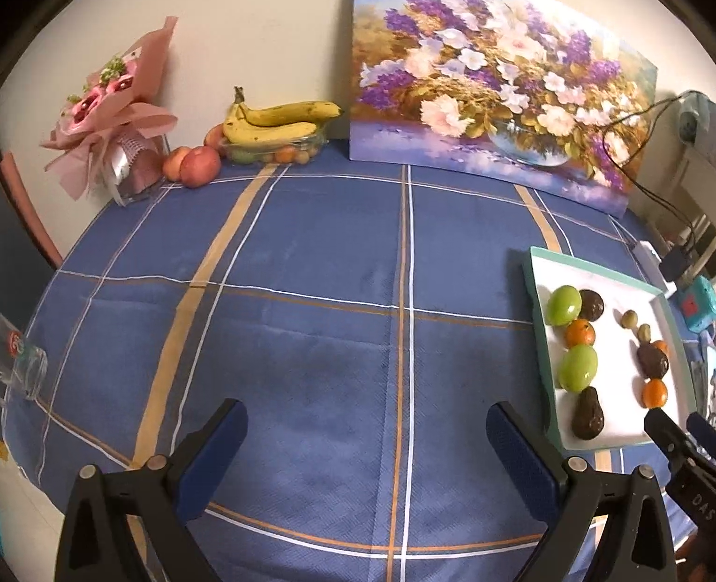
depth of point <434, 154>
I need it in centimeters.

That's 43 centimeters.

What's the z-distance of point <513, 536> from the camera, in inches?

About 5 inches from the camera.

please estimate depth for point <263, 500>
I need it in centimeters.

That's 17 centimeters.

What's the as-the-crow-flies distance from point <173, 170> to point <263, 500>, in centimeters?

About 53 centimeters apart.

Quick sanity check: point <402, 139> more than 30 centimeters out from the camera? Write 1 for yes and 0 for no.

1

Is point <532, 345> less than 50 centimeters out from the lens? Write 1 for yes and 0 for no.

1

